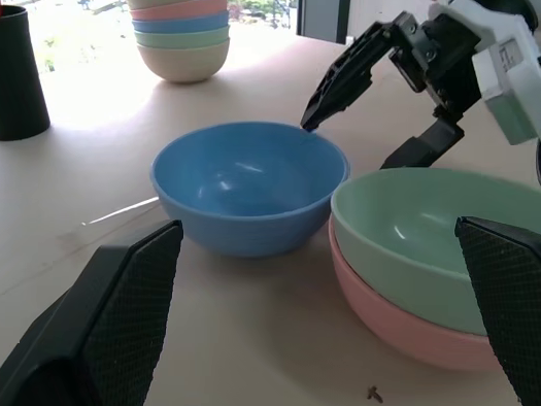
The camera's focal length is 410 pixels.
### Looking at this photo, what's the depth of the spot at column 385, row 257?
17.2 cm

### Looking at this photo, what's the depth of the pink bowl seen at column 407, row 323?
17.6 cm

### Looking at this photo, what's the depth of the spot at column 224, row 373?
20.7 cm

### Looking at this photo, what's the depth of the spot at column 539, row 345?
7.0 cm

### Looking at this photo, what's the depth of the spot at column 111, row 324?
6.5 cm

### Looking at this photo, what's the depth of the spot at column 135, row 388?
7.4 cm

